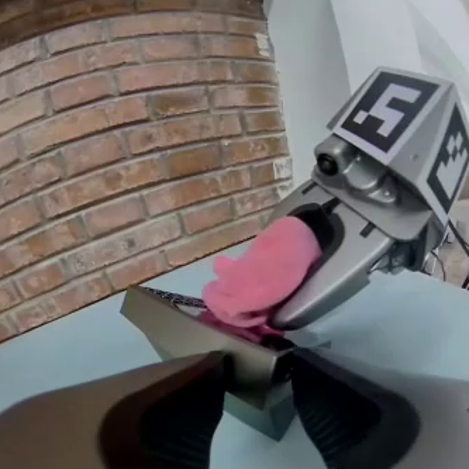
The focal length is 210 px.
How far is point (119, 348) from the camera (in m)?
0.265
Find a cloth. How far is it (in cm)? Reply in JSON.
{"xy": [258, 278], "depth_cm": 12.7}
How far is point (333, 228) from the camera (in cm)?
14.3
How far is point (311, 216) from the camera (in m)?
0.160
